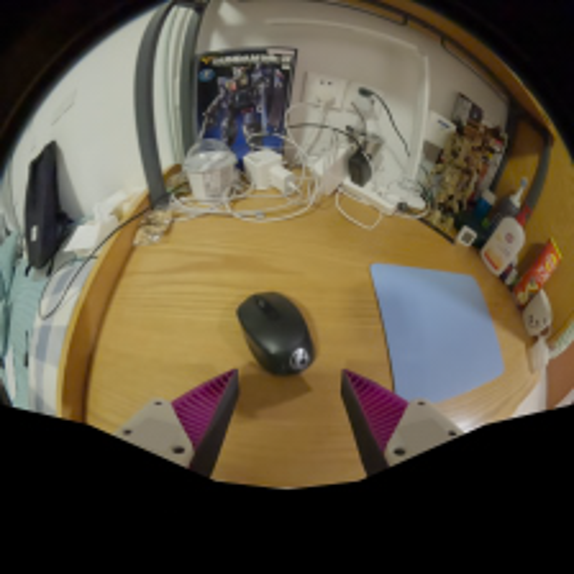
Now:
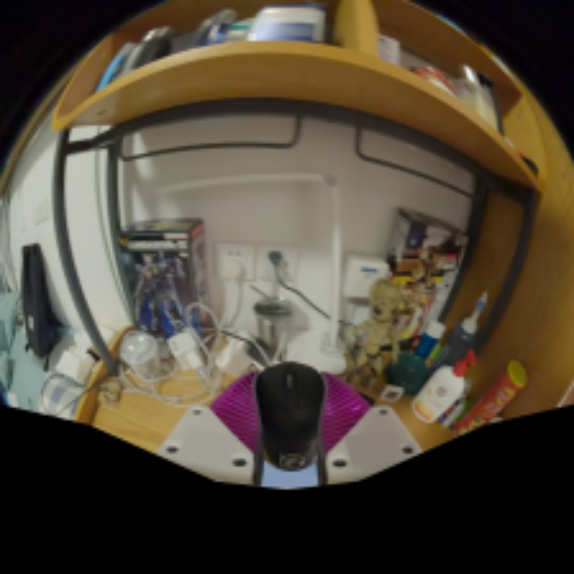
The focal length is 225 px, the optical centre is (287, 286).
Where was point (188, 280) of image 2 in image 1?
[285, 91]
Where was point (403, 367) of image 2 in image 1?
[468, 219]
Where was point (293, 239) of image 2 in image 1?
[381, 84]
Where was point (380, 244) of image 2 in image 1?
[447, 112]
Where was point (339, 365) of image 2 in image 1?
[419, 201]
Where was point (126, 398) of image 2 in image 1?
[181, 227]
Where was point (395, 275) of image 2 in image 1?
[463, 135]
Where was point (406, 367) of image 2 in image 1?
[470, 220]
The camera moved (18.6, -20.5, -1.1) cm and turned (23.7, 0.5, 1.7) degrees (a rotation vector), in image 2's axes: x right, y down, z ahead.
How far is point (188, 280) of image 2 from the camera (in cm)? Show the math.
Same point in image 1: (285, 91)
Lens distortion: too large to triangulate
Estimated depth ~ 43.0 cm
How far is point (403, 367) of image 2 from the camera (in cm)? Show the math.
Same point in image 1: (468, 219)
Lens distortion: too large to triangulate
Estimated depth ~ 47.5 cm
